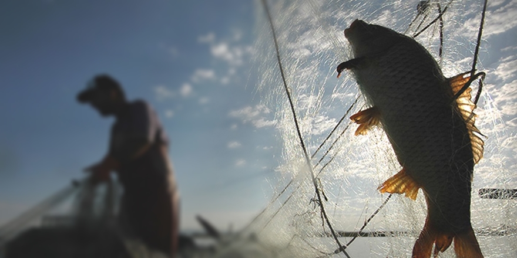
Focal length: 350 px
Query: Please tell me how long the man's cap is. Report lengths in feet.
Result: 0.9 ft
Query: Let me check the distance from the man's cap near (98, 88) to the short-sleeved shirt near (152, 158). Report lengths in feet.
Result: 1.8 ft
